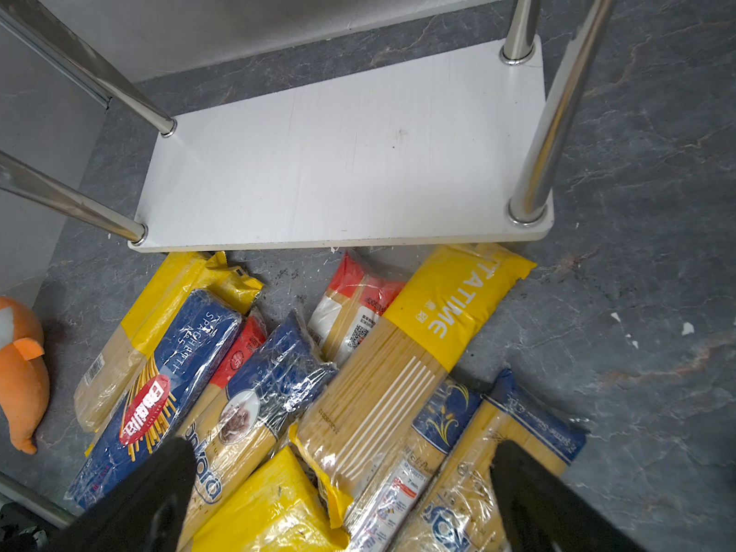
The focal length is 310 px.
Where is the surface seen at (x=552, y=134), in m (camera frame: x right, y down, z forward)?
(0.097, -0.071, 0.174)

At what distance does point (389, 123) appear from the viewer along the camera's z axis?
0.333 m

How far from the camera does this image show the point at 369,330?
1.039 feet

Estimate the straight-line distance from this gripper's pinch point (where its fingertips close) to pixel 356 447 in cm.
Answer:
18.6

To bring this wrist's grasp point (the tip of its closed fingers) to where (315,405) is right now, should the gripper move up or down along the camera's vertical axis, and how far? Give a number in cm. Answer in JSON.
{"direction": "down", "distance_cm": 6.2}

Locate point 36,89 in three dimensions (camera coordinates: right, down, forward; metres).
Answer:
(-0.674, -0.357, 0.573)

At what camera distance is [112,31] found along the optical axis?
545mm

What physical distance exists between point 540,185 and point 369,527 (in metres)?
0.289

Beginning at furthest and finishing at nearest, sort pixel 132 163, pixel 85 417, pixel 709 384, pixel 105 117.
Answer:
pixel 105 117 > pixel 132 163 > pixel 85 417 > pixel 709 384

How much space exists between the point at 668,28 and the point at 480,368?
38.4 centimetres

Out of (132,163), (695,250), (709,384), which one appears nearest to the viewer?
(709,384)

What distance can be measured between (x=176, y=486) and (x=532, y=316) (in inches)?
12.28

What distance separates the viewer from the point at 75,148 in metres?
0.643

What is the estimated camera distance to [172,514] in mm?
69

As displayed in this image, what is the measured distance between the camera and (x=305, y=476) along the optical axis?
0.931 ft

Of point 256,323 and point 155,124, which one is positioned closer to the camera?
point 256,323

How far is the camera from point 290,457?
28.8cm

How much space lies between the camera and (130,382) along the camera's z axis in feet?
1.224

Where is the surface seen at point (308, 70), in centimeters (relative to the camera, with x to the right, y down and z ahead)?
(-9.6, -30.4, 48.1)

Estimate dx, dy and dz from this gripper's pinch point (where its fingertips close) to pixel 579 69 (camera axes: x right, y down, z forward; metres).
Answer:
(0.097, -0.132, 0.044)

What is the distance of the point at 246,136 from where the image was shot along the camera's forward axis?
388 mm

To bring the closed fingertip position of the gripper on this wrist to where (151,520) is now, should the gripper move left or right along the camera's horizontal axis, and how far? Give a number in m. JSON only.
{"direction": "left", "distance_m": 0.037}

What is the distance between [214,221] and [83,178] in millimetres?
466

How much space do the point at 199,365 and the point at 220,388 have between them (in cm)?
3.6

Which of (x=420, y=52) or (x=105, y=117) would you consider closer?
(x=420, y=52)

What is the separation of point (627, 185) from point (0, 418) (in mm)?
933

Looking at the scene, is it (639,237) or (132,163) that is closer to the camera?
(639,237)
